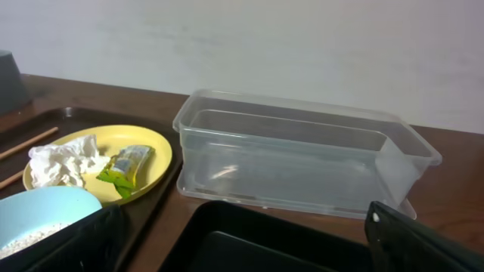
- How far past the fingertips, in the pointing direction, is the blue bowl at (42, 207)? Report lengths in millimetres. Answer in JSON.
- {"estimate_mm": 125}
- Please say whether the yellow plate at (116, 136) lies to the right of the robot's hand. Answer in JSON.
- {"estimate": false}
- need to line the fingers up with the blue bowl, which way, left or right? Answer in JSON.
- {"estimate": "left"}
